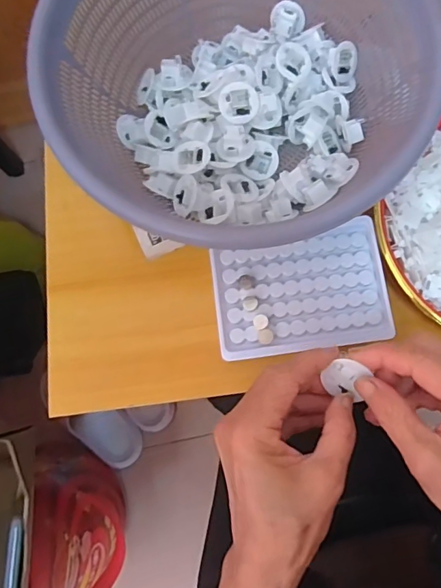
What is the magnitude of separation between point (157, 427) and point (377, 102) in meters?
0.650

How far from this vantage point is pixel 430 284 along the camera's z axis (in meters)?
0.373

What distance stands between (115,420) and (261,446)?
65.4 cm

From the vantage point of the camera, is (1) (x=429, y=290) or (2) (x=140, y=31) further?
(2) (x=140, y=31)

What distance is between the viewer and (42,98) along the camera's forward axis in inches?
12.73

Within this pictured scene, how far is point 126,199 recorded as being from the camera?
1.025 ft

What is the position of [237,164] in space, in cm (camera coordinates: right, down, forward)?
(1.5, -11.0, 39.3)

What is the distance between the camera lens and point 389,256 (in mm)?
373

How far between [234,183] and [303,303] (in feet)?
0.387

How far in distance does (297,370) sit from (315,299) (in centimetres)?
10.0

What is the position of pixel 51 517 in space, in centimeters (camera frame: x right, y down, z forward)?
(-20.3, 26.9, 60.8)

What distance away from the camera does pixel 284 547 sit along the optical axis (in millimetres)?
253

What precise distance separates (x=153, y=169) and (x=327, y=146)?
155mm

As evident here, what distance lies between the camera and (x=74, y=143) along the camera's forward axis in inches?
12.82

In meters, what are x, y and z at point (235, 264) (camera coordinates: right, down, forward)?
(0.012, -0.024, 0.370)

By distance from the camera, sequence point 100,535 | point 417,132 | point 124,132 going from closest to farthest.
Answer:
point 417,132, point 124,132, point 100,535

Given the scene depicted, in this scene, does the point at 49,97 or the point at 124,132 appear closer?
the point at 49,97

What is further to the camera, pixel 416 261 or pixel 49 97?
pixel 416 261

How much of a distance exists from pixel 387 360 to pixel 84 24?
0.337 metres

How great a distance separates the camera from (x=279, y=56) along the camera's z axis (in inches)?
15.20

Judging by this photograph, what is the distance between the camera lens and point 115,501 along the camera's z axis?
821 mm

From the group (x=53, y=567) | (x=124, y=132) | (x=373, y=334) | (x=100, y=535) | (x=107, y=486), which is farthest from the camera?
(x=107, y=486)

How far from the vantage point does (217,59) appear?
0.435 m
